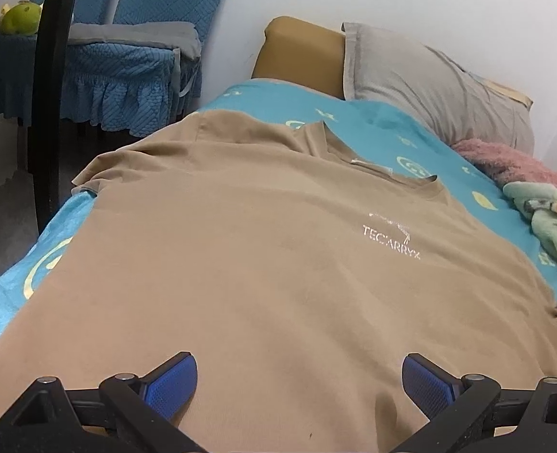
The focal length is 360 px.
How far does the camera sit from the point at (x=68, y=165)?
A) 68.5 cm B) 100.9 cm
B
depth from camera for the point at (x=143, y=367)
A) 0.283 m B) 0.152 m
B
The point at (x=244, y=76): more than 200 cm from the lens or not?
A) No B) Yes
A
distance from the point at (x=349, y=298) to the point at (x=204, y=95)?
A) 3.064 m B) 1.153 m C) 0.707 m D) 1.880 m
B
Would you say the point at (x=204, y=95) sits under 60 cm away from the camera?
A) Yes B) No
B
